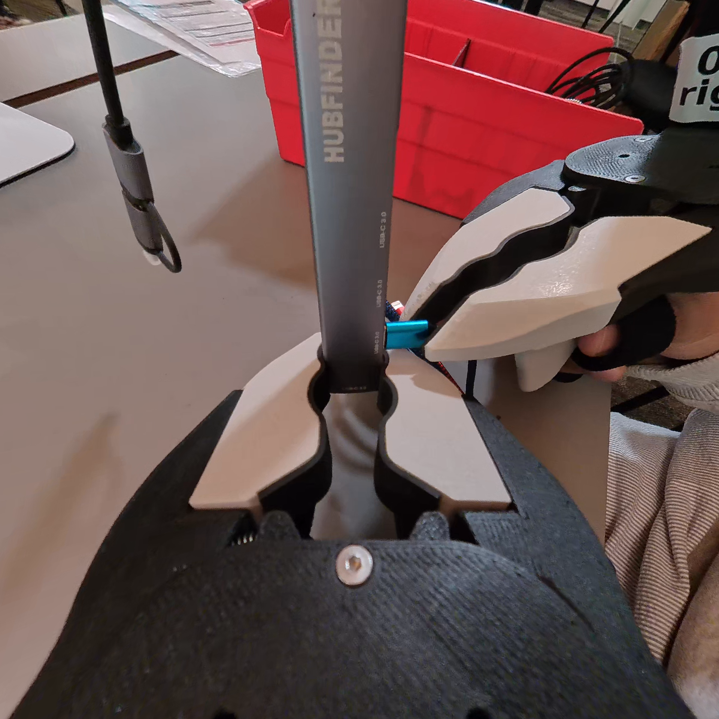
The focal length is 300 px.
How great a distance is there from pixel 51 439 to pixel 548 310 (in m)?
0.229

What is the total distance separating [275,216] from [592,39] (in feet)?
1.181

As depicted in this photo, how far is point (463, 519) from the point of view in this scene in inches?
2.42

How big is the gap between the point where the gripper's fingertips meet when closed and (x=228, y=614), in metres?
0.112

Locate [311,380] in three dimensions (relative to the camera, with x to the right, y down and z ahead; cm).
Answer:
(-1.6, 0.7, 9.8)

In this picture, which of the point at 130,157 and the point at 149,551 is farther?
the point at 130,157

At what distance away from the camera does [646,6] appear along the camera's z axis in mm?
3424

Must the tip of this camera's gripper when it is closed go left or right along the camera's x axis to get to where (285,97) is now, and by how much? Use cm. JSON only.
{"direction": "left", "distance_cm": 5.9}

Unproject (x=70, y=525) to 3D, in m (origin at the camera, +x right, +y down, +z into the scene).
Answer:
(-0.131, 0.075, 0.137)

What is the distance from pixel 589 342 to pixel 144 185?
0.592 ft

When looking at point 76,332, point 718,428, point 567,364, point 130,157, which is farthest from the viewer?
point 718,428

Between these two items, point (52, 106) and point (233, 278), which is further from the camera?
point (52, 106)

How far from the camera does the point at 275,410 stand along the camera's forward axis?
0.086 metres

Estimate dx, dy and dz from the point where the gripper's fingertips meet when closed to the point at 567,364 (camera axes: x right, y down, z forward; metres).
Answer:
(0.113, 0.012, 0.017)

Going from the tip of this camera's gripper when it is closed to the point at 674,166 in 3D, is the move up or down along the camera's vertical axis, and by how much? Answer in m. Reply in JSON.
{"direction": "up", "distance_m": 0.063}

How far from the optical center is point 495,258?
0.367ft

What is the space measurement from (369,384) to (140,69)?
513mm

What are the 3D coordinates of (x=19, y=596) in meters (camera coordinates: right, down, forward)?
(-0.139, 0.097, 0.123)

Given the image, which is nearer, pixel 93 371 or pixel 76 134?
pixel 93 371

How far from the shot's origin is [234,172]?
0.285 metres

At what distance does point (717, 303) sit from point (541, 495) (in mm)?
132

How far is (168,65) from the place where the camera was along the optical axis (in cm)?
37.8

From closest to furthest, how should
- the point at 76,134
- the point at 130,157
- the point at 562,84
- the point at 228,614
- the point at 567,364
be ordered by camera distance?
the point at 228,614, the point at 130,157, the point at 567,364, the point at 76,134, the point at 562,84

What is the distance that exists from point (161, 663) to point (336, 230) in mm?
87

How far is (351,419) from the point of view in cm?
17.9

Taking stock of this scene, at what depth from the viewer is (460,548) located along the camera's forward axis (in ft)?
0.171

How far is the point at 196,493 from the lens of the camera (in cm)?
6.5
